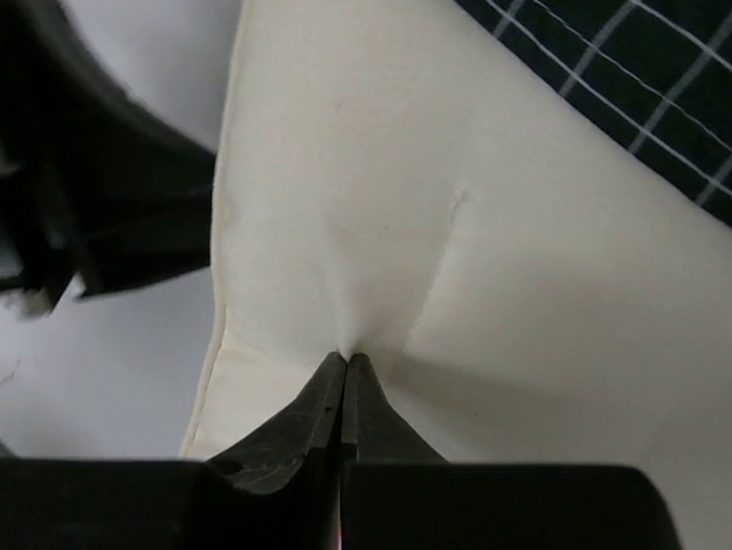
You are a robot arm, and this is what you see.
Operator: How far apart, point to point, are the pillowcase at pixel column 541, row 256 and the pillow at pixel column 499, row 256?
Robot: Close to 1.3 cm.
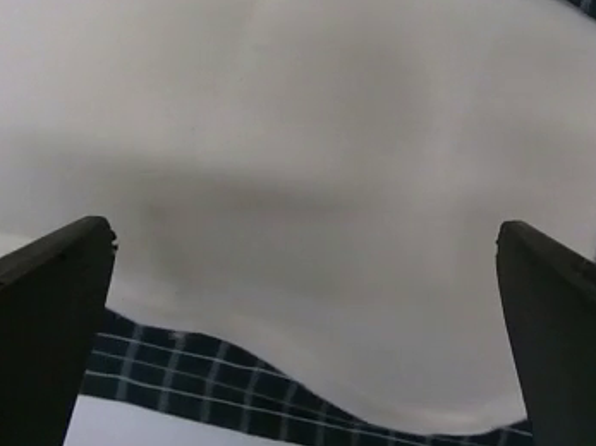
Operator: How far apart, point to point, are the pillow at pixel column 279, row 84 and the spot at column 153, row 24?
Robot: Close to 4.6 cm.
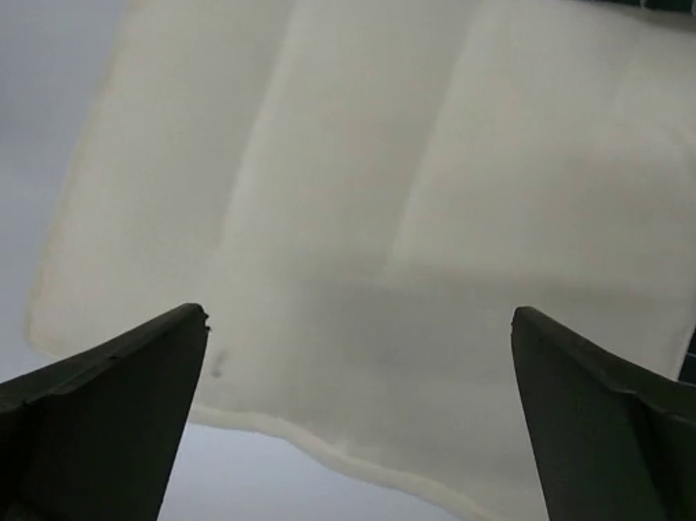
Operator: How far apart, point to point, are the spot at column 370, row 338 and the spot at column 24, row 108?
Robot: Close to 23.5 cm.
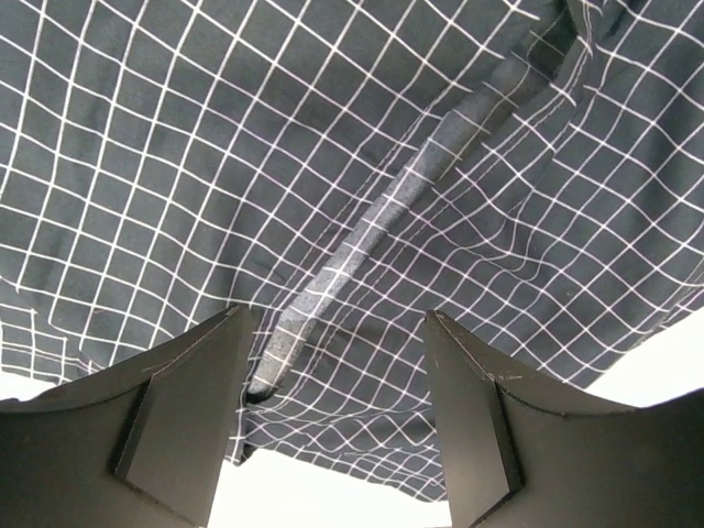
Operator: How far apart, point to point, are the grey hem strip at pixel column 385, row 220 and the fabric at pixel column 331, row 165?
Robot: Close to 4.0 cm.
